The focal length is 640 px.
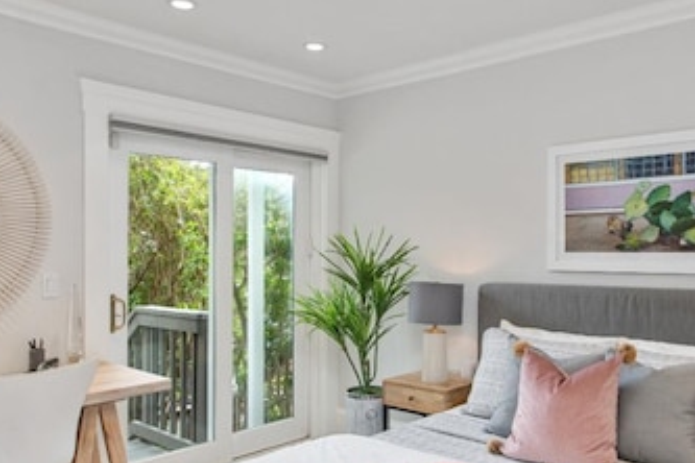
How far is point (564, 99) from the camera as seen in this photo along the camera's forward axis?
11.3 feet

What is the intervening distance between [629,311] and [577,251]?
448 millimetres

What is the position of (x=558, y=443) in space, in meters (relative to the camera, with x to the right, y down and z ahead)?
(0.78, 0.78, 2.24)

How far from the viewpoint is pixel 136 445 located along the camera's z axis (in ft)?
12.1

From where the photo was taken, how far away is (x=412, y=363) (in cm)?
409

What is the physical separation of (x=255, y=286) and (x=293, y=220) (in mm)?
554

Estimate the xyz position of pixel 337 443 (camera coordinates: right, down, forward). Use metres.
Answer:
(-0.04, 0.81, 2.40)

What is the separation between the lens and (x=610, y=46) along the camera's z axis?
10.8 ft

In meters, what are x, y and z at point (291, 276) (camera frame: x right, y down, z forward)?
(-0.37, 0.32, 4.46)

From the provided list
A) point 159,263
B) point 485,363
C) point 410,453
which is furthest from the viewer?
point 159,263

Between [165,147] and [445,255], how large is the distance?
5.74ft

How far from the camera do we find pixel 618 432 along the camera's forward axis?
7.56 ft

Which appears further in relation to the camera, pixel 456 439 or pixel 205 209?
pixel 205 209

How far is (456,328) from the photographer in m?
3.88

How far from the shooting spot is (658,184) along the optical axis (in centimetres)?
305

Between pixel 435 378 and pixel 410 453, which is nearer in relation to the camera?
pixel 410 453

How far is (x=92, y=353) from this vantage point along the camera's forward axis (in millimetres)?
3373

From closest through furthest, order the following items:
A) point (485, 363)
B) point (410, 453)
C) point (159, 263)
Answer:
point (410, 453) → point (485, 363) → point (159, 263)

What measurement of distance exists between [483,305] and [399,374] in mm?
859

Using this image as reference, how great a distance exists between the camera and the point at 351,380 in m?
4.50

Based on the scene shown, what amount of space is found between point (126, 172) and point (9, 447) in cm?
169

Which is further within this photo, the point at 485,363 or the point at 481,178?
the point at 481,178

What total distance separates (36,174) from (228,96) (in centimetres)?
123
